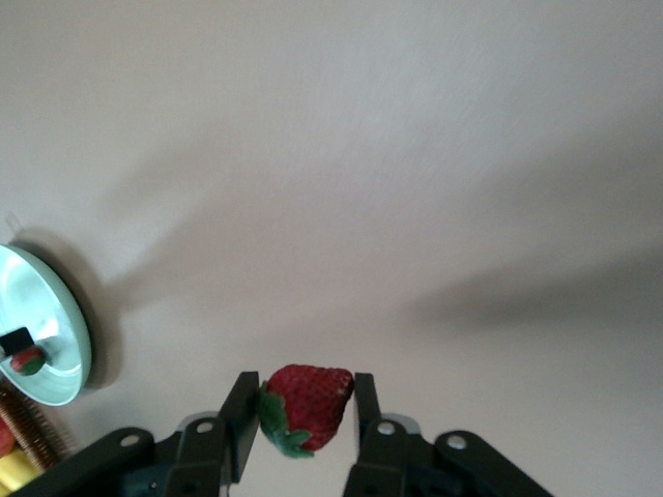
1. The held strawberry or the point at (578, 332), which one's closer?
the held strawberry
